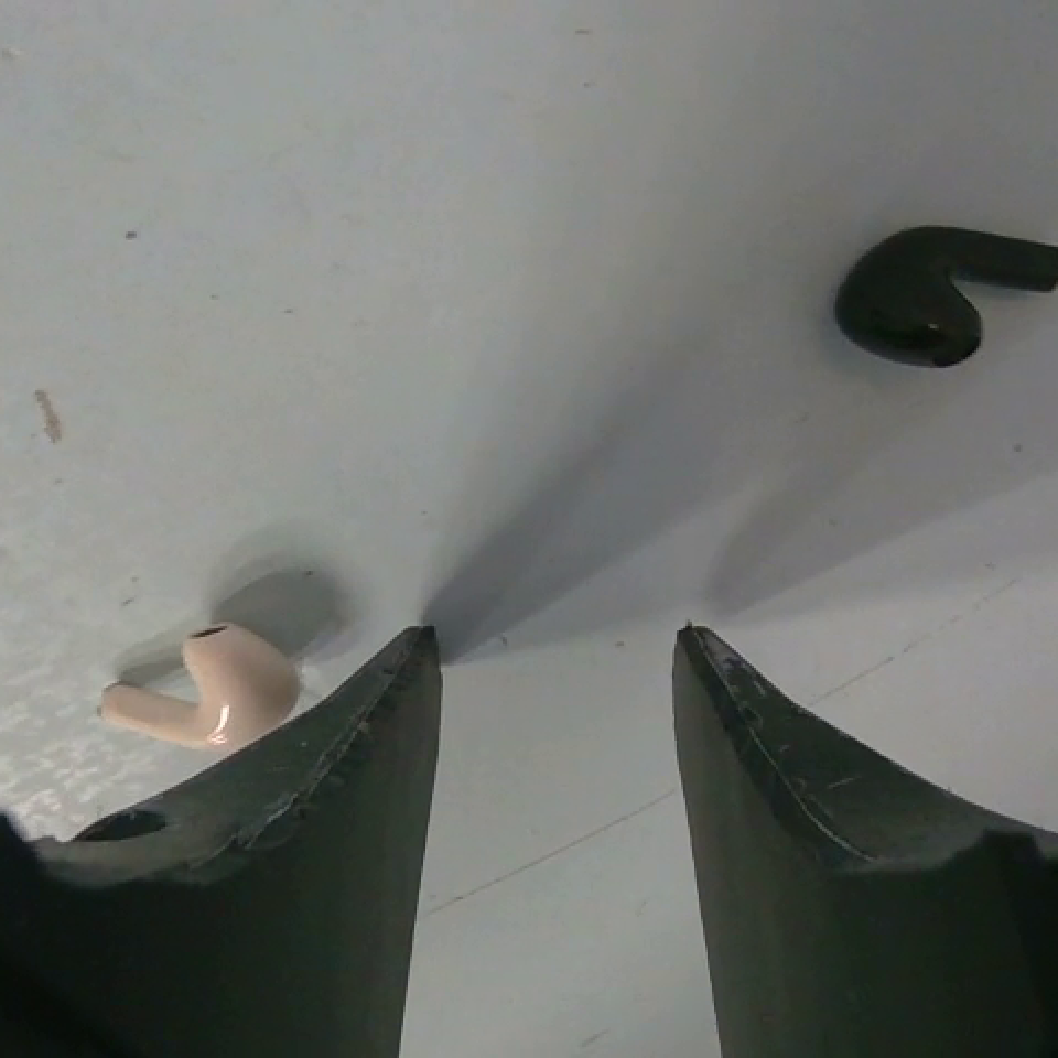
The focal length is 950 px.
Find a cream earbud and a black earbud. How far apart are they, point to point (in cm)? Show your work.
Cream earbud: pixel (243, 673), depth ≈ 13.9 cm
Black earbud: pixel (904, 314), depth ≈ 11.7 cm
Gap in the image plane ≈ 10.1 cm
Depth gap = 13.9 − 11.7 = 2.2 cm
Distance = √(gap in the image plane² + depth gap²) = √(10.1² + 2.2²) = 10.3 cm
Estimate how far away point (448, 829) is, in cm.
17.7
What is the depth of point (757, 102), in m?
0.111
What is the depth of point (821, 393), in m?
0.134
